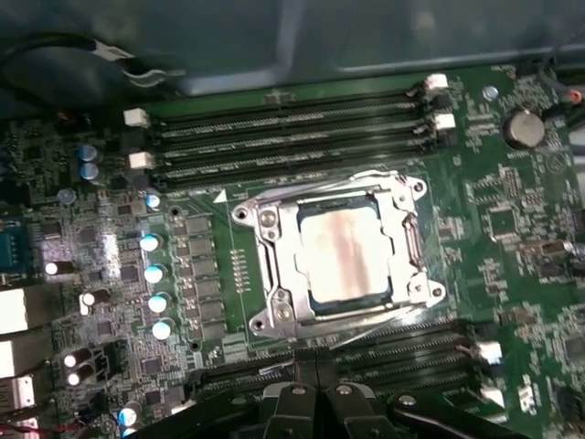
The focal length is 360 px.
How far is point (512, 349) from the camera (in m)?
0.193
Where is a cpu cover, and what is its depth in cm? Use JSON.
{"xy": [284, 265], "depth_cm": 17.7}
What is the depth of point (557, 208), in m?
0.201
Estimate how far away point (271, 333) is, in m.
0.179
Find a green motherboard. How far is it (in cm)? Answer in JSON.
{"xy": [521, 238], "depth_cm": 19.8}
